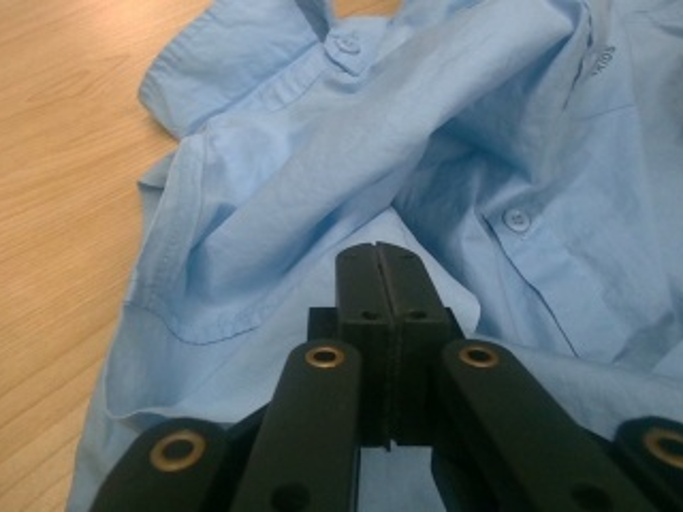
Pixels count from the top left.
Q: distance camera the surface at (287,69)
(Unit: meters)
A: 0.232
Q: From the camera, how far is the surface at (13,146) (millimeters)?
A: 225
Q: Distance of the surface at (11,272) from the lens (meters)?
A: 0.185
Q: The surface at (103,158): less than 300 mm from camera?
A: Yes.
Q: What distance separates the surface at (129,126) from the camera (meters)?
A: 0.235
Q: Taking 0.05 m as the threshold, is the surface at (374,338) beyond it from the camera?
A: Yes.
